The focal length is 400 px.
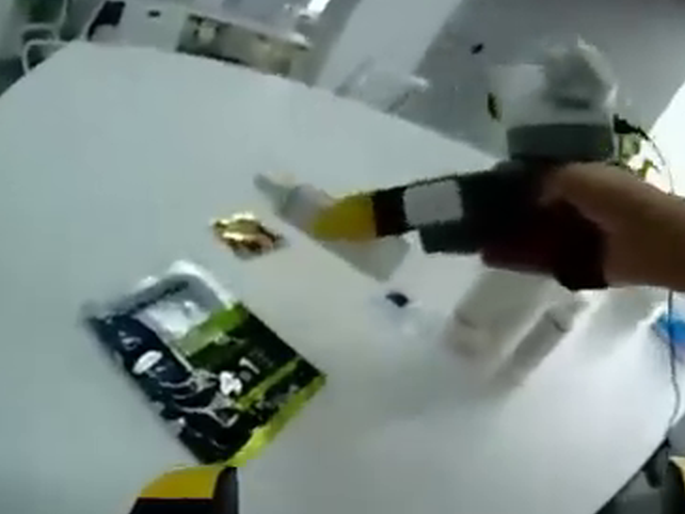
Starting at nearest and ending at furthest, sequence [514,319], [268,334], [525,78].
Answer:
[525,78]
[268,334]
[514,319]

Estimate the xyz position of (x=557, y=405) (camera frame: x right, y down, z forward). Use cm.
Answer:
(23.0, 16.2, 36.5)

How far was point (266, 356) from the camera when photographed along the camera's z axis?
0.286 metres

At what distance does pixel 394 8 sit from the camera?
2416mm

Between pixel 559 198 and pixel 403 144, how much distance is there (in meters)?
0.852

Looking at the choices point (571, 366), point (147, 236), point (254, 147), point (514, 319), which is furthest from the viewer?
point (254, 147)

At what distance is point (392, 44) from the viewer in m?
2.628

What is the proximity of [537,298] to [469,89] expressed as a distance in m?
3.164

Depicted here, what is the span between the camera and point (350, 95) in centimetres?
125.0

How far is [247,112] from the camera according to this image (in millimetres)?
717

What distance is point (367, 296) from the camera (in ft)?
1.315

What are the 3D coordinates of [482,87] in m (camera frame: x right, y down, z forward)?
(1.076, -1.426, 2.936)

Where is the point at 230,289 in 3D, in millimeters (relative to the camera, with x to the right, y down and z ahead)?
(-97, 25, 333)

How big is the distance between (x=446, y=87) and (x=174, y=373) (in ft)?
11.517

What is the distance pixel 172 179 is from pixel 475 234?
358mm

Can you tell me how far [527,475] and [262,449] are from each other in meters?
0.221

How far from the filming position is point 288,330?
320mm

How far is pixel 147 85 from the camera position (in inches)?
25.40

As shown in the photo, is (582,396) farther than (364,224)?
Yes

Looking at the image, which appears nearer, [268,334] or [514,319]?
[268,334]

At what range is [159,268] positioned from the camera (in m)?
0.317

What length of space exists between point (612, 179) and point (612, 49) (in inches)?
114.94
